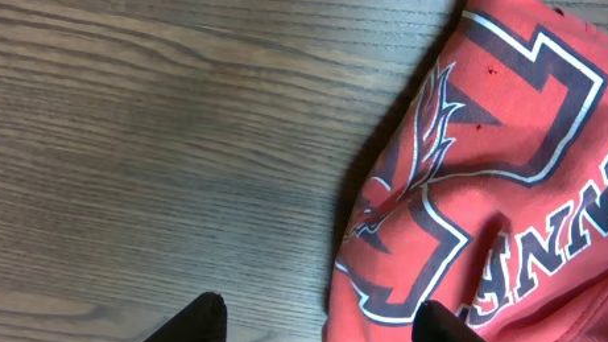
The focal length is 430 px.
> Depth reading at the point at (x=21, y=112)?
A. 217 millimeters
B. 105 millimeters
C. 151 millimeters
A
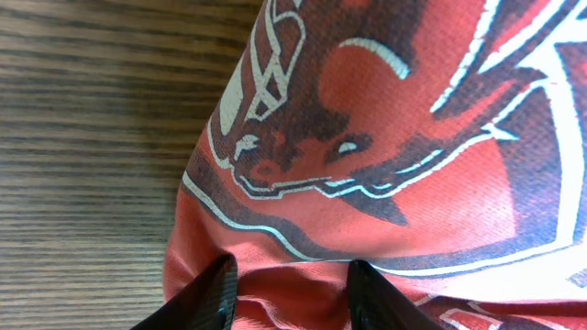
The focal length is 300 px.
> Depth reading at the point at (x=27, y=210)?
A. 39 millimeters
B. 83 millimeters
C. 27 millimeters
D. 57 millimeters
B
